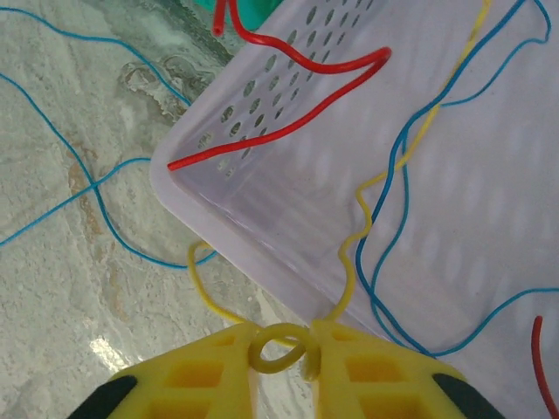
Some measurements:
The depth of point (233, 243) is 11.9 centimeters.
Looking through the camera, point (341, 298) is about 19.3 centimeters away.
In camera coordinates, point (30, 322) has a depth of 19.8 centimeters.
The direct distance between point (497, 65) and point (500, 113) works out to 3.2 centimeters.
